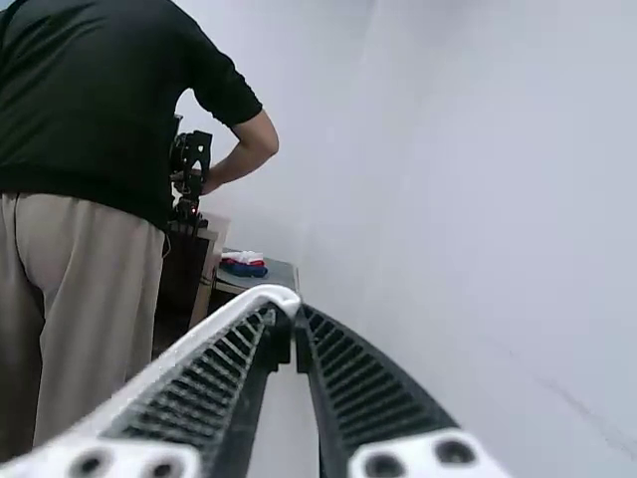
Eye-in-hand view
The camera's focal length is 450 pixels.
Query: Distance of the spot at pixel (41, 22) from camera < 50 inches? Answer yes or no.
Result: Yes.
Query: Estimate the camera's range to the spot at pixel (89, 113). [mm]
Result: I'd say 726 millimeters.
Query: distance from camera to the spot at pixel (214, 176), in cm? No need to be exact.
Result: It's roughly 102 centimeters from the lens.
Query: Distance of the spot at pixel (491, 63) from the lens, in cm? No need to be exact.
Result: Its depth is about 102 centimeters.
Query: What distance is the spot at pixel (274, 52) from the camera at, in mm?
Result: About 1652 millimeters.
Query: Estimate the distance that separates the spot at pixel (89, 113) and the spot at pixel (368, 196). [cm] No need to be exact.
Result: About 95 centimeters, straight-line.
